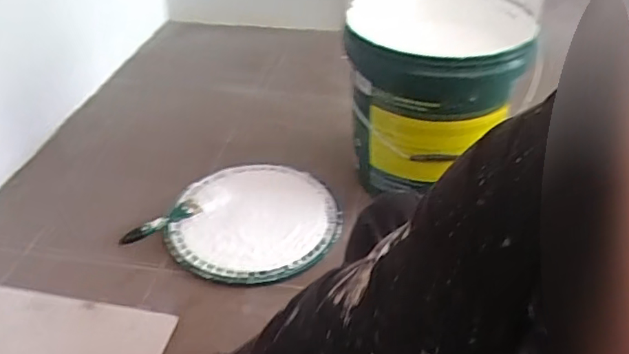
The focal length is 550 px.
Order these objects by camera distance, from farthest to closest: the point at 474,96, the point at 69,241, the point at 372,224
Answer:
the point at 69,241, the point at 474,96, the point at 372,224

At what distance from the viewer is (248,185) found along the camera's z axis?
1110 mm

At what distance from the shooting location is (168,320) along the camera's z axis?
2.767ft

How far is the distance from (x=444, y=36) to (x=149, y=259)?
0.945 metres

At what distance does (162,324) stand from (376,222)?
407 millimetres

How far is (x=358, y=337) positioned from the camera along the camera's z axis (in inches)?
11.11

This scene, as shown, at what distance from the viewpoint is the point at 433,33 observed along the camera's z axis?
1396mm

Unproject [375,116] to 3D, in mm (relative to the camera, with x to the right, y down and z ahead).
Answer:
(107, -107, 956)

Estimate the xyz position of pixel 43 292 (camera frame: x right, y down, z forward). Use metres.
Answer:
(-0.438, 0.187, 0.884)

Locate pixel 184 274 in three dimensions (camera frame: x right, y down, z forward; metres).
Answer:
(-0.216, 0.162, 0.911)

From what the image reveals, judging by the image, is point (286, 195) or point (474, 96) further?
point (286, 195)

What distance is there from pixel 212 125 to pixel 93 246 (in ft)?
1.671

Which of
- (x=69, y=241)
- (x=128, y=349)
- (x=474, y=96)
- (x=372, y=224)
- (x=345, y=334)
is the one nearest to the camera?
(x=345, y=334)

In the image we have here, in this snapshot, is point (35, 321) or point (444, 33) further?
point (444, 33)

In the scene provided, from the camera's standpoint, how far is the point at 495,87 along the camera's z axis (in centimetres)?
89.0

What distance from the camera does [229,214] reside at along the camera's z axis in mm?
1017

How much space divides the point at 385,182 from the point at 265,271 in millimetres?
289

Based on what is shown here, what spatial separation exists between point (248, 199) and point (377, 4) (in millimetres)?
480

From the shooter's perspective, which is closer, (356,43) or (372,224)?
(372,224)

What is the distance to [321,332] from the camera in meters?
0.292

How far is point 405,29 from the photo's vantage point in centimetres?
129.4

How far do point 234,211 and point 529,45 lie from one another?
1.922ft

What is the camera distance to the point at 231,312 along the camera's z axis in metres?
0.859
